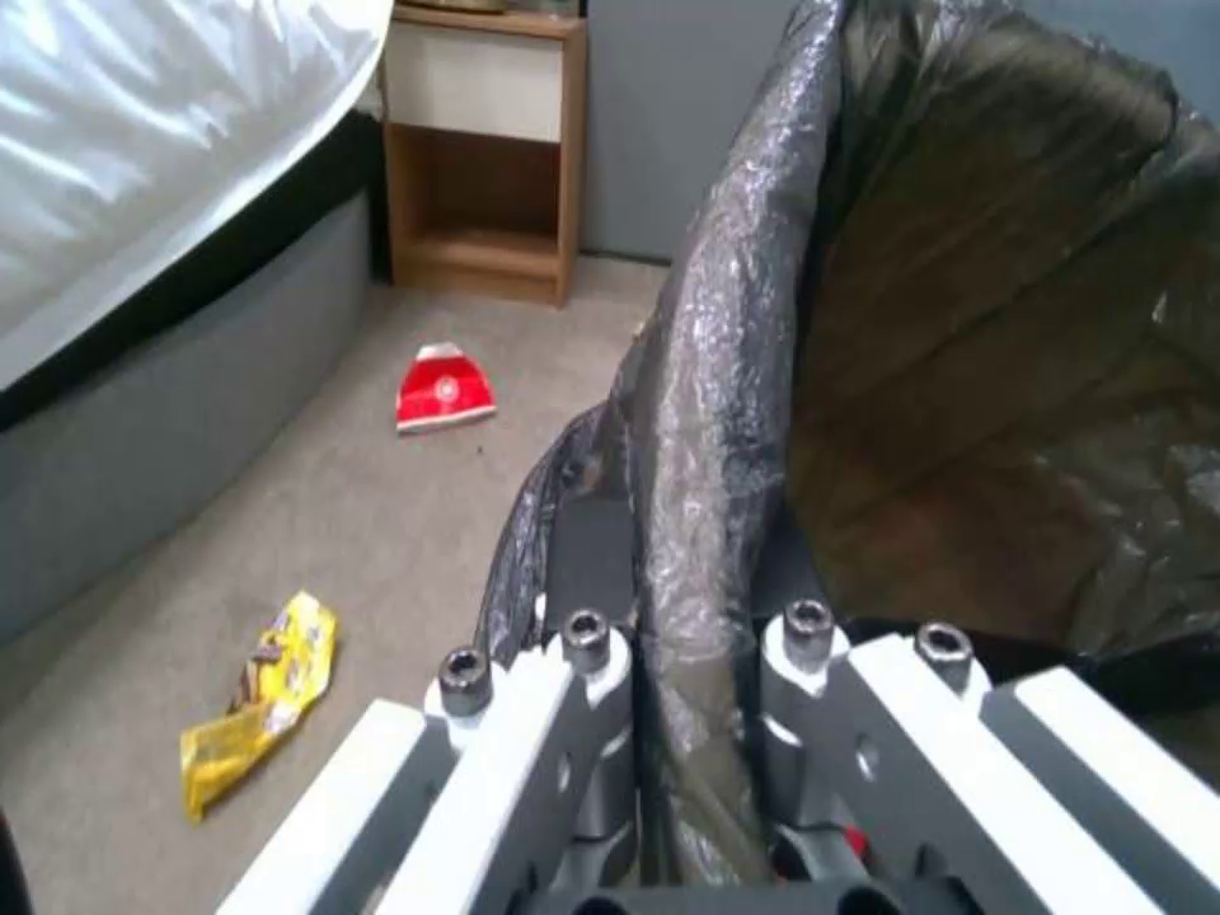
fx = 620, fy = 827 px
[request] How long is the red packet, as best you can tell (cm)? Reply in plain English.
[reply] The object referred to as the red packet is roughly 15.0 centimetres long.
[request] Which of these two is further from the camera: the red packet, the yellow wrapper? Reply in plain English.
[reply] In terms of distance to the camera, between the red packet and the yellow wrapper the larger belongs to the red packet.
